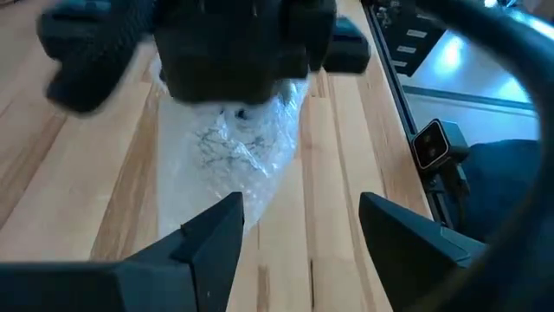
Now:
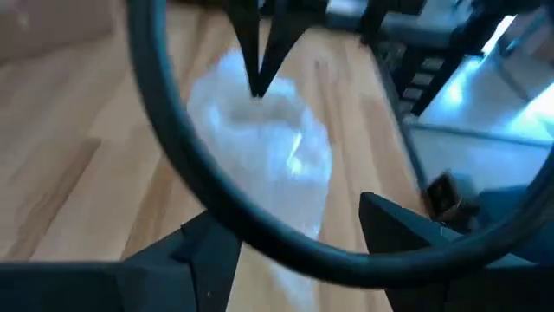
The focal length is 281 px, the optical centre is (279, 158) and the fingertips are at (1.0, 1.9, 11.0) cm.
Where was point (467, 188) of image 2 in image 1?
[456, 137]
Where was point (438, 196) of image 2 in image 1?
[426, 144]
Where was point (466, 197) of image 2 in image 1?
[454, 144]
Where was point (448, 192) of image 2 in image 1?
[436, 140]
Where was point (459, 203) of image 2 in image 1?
[447, 150]
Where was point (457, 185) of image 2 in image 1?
[445, 134]
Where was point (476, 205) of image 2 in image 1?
[465, 152]
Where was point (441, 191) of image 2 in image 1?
[429, 140]
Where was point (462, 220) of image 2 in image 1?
[450, 168]
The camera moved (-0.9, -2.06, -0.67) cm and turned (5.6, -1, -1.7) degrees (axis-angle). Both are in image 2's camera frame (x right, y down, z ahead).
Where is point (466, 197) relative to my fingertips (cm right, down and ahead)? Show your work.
In image 1: (454, 144)
Lens distortion: small
Corrected for the turn = (454, 144) rotated by (-5.6, 1, 1.7) degrees = (461, 177)
Disparity in y = 177 - 197 = -20 px
Pixels from centre = 177 - 158 = 19 px
Depth = (focal length * move down - pixels from centre * move ahead) / disparity = (281 * (-2.06) - 19 * (-0.67)) / (-20) = (-578.86 - (-12.73)) / (-20) = -566.13 / (-20) = 28.3 cm
Right of the camera ~ 19.0 cm
Down from the camera ~ 4.0 cm
Offset = (right, down, depth) - fingertips = (19.0, 4.0, 28.3) - (1.0, 1.9, 11.0) = (18.0, 2.1, 17.3) cm
Between the fingers? no
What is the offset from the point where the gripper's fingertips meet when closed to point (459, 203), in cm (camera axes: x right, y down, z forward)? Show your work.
In image 1: (447, 150)
Lens distortion: small
Corrected for the turn = (447, 150) rotated by (-5.6, 1, 1.7) degrees = (454, 183)
Disparity in y = 183 - 203 = -20 px
Pixels from centre = 183 - 158 = 25 px
Depth = (focal length * move down - pixels from centre * move ahead) / disparity = (281 * (-2.06) - 25 * (-0.67)) / (-20) = (-578.86 - (-16.75)) / (-20) = -562.11 / (-20) = 28.1 cm
Right of the camera ~ 18.2 cm
Down from the camera ~ 4.5 cm
Offset = (right, down, depth) - fingertips = (18.2, 4.5, 28.1) - (1.0, 1.9, 11.0) = (17.2, 2.6, 17.1) cm
Between the fingers? no
